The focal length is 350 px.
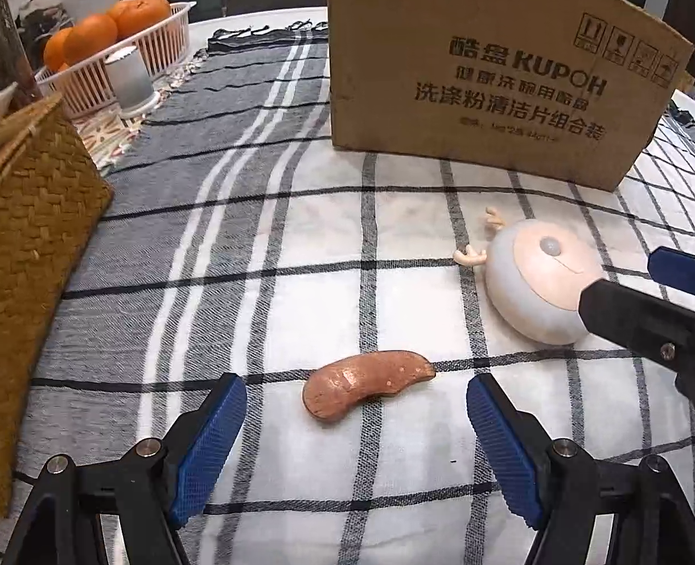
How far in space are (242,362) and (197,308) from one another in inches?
1.56

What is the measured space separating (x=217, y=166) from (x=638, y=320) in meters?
0.252

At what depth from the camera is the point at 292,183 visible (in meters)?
0.215

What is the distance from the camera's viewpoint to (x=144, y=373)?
148 mm

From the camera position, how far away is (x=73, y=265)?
17.8 cm

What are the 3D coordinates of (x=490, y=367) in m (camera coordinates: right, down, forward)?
(0.066, 0.039, 0.149)

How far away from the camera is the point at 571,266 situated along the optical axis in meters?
0.140

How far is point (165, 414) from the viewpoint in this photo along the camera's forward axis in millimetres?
137

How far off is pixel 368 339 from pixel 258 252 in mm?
77

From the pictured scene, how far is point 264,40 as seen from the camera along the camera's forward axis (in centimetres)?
38.7

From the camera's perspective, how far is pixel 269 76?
0.311 meters

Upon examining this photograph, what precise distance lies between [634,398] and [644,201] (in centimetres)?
18.9

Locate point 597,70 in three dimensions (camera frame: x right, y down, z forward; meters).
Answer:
(0.147, -0.127, 0.139)

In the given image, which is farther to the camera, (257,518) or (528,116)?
(528,116)

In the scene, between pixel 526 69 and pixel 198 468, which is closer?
pixel 198 468

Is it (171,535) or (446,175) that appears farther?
(446,175)

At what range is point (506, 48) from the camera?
0.482 feet

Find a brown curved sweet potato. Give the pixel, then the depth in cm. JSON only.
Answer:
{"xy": [364, 391], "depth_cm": 13.7}

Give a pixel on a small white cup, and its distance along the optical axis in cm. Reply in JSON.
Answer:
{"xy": [130, 76], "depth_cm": 25.7}
